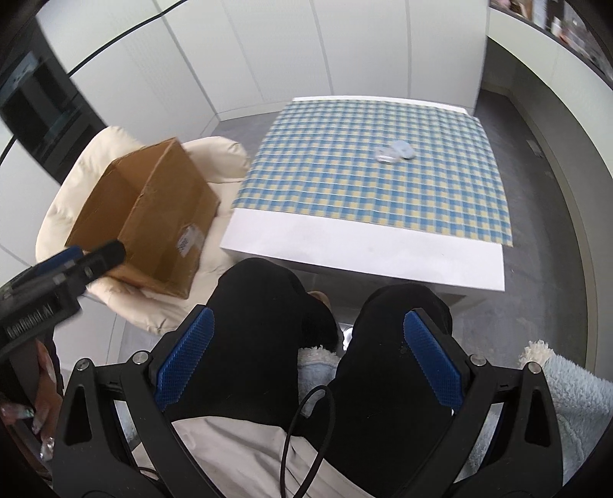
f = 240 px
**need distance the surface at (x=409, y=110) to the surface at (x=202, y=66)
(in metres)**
I get 1.377 m.

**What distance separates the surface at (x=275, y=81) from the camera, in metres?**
1.208 m.

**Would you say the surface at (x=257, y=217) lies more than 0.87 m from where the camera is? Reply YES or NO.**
NO

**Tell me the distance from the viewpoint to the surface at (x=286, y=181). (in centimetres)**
The depth is 48.9 cm.

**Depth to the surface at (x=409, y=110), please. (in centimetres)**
The camera is 52.8 cm from the surface at (x=409, y=110).

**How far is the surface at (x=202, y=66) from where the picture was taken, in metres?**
Maybe 1.111 m.

